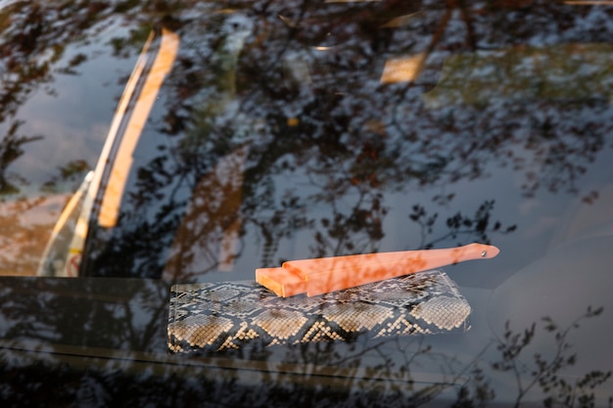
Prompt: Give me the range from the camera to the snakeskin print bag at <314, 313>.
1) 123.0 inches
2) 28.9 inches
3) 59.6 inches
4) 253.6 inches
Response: 2

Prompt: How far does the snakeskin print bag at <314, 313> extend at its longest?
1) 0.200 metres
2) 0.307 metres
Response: 1

